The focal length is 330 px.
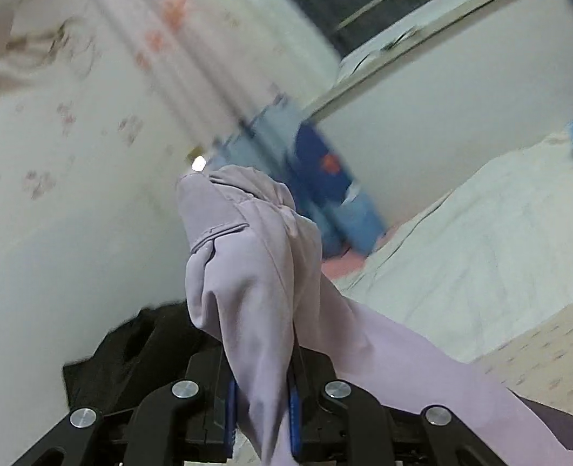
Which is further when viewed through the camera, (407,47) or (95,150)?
(95,150)

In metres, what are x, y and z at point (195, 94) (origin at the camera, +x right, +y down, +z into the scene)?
(-0.260, -0.408, 0.898)

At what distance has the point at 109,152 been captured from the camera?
45.25 inches

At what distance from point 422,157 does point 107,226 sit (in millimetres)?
1048

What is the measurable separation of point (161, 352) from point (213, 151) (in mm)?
604

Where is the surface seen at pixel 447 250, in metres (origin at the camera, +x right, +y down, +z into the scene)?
(0.307, 0.031, 0.581)

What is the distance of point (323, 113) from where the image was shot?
2.724ft

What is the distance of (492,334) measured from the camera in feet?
1.33

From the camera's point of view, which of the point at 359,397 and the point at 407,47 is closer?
the point at 359,397

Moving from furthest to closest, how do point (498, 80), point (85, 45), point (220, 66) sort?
1. point (85, 45)
2. point (220, 66)
3. point (498, 80)

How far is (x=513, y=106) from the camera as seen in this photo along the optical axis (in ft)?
2.04

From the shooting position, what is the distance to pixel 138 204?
117.6 centimetres

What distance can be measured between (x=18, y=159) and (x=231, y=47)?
34.62 inches

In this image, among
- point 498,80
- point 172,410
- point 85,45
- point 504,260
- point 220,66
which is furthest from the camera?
point 85,45

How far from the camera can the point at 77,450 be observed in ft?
0.16

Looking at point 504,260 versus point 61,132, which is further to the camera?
point 61,132

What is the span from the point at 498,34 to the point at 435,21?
0.16m

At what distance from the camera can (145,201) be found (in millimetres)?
1190

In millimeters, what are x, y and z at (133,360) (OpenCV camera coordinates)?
(-330, 279, 635)

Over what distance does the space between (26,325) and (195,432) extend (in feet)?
3.55

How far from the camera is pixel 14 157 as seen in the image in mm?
915

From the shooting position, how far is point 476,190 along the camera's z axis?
63.8 centimetres

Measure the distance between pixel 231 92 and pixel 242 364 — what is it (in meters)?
0.88
